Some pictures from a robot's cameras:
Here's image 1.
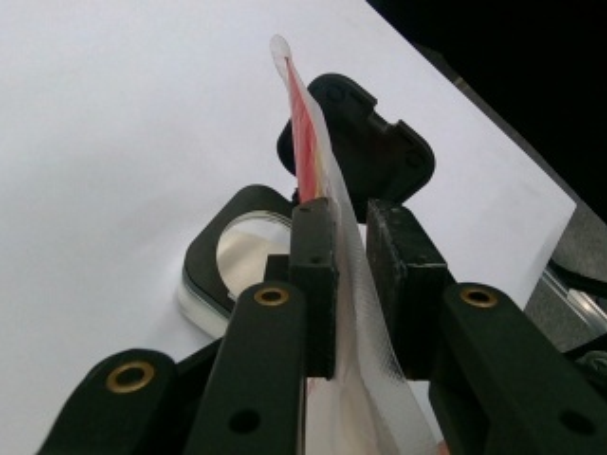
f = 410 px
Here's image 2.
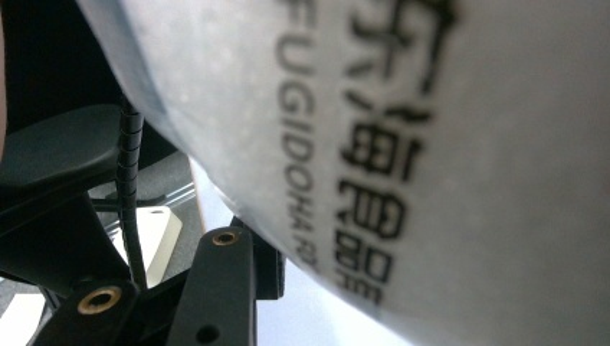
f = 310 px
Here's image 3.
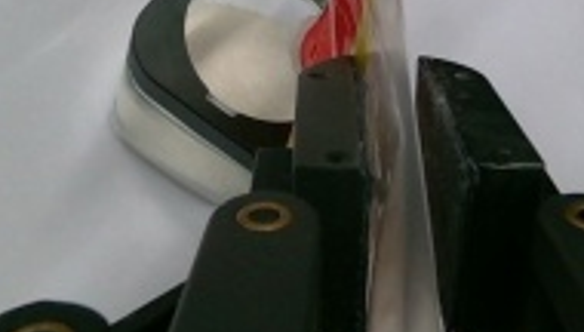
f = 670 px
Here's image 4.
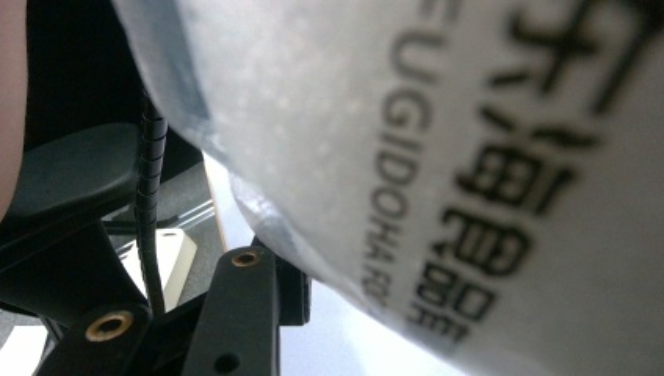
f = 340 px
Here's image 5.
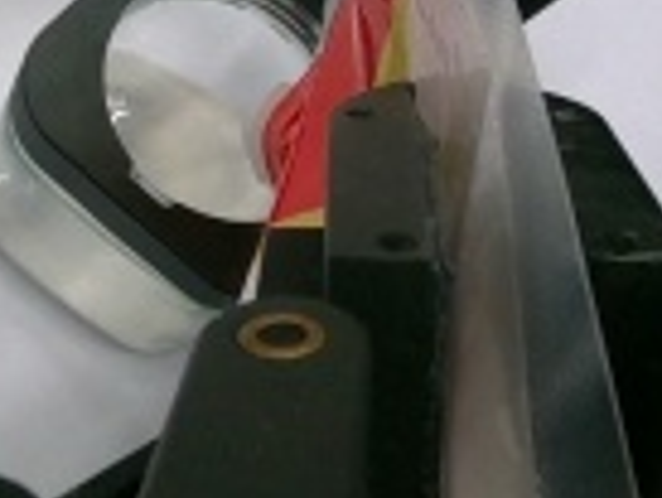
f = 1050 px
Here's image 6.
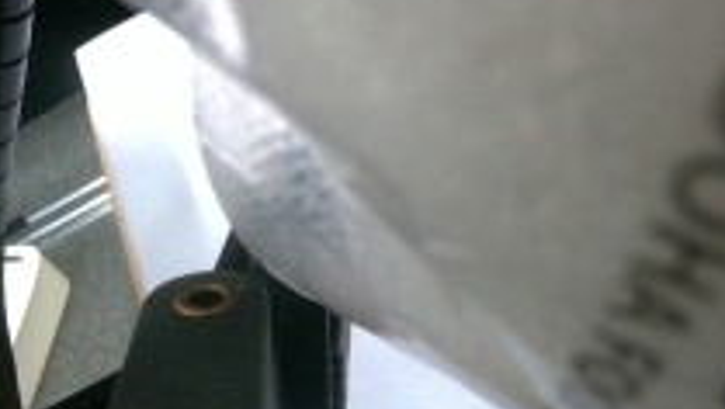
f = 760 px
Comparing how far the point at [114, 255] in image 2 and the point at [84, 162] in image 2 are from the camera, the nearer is the point at [84, 162] in image 2.
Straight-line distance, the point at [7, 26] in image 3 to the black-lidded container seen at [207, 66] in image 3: 10.6 cm.
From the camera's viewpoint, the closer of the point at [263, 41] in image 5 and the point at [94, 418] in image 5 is the point at [263, 41] in image 5.
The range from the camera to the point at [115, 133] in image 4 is 24.9 cm.
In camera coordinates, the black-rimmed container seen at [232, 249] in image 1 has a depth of 22.9 cm.
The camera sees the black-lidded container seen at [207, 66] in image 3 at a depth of 21.4 cm.
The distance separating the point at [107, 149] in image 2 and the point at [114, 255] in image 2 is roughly 15.8 cm.
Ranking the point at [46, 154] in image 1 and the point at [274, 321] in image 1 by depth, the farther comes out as the point at [46, 154] in image 1.
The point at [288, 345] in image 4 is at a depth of 20.5 cm.
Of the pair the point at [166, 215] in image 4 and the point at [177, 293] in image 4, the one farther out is the point at [166, 215] in image 4.
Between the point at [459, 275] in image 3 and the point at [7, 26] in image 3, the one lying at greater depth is the point at [7, 26] in image 3.
